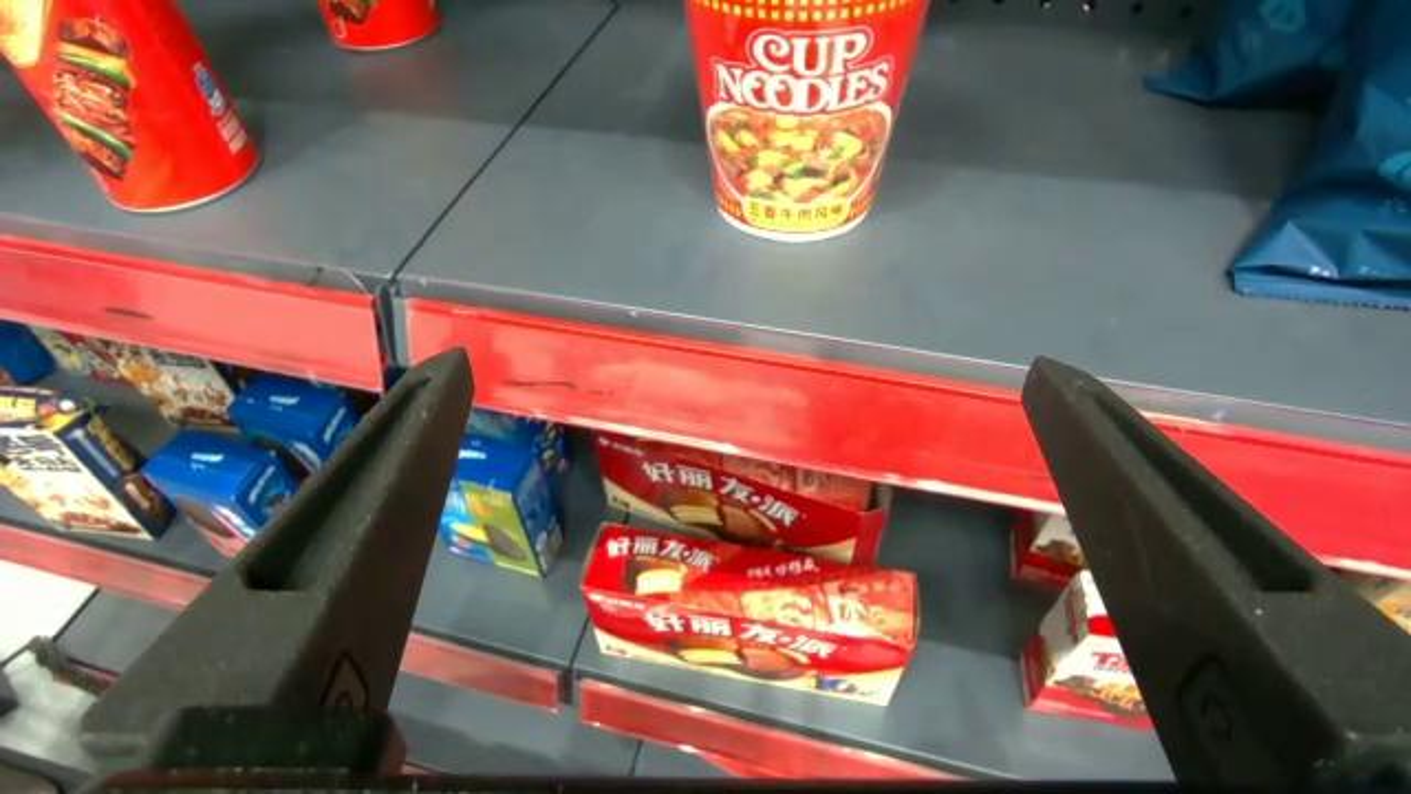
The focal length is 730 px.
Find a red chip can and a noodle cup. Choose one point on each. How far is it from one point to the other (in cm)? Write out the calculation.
Red chip can: at (104, 56), depth ≈ 27.3 cm
Noodle cup: at (801, 58), depth ≈ 24.2 cm
Gap in the image plane ≈ 26.0 cm
Depth gap = 27.3 − 24.2 = 3.1 cm
Distance = √(gap in the image plane² + depth gap²) = √(26.0² + 3.1²) = 26.2 cm
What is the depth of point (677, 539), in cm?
56.2
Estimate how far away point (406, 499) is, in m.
0.10
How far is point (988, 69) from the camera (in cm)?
39.8
